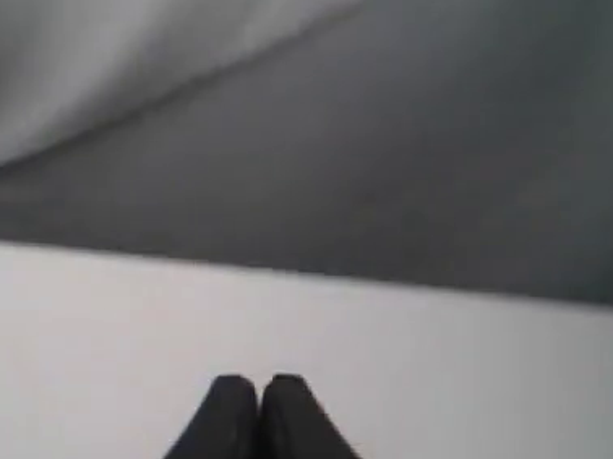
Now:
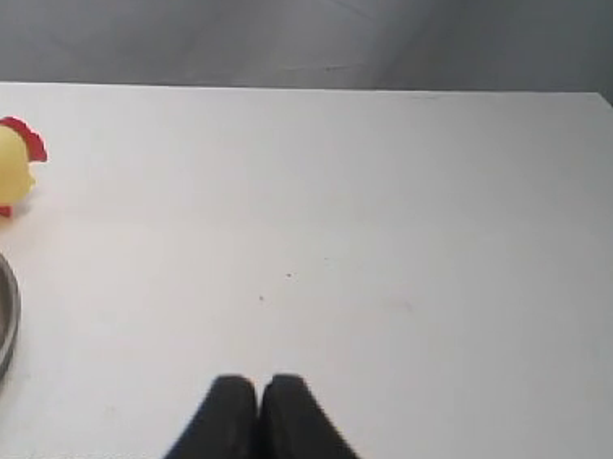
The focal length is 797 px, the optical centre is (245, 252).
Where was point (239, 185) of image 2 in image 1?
out of view
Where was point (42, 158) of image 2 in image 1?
hidden
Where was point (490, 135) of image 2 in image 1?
out of view
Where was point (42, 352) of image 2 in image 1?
out of view
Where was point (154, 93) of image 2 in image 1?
[441, 306]
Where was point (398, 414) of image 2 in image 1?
out of view
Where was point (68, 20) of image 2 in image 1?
[356, 134]
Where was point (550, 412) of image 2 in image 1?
out of view
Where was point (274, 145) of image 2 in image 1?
[576, 419]
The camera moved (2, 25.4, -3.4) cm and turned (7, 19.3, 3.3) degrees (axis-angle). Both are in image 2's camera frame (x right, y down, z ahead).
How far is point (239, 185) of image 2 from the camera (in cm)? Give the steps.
Match in image 1: out of view, so can't triangulate
Depth by eye ~ 54.7 cm
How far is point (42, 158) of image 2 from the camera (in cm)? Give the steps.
Match in image 1: hidden, so can't triangulate
Depth by eye ~ 51.8 cm
